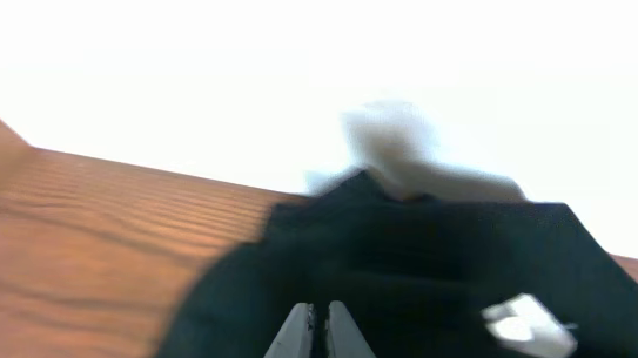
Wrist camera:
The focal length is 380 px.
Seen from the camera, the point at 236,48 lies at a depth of 8.6 in.
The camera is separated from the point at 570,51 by 6.6 in.
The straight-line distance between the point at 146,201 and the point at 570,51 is 13.4 in.
